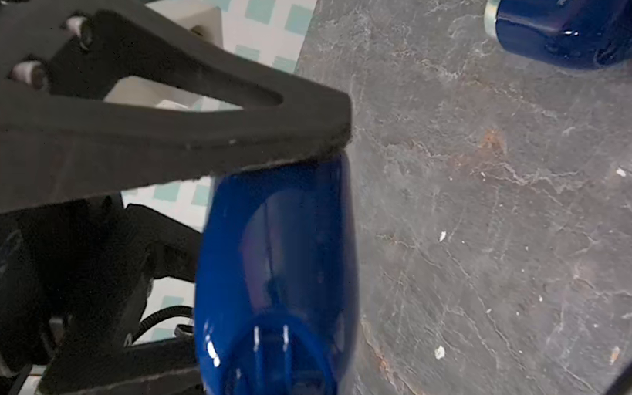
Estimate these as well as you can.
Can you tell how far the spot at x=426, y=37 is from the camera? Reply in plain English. By my estimate, the spot at x=426, y=37 is 34.6 cm from the camera.
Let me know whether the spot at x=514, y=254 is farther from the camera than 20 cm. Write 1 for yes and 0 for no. 1
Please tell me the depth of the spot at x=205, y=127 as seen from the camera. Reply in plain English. Along the camera's viewing axis, the spot at x=205, y=127 is 10.1 cm out.
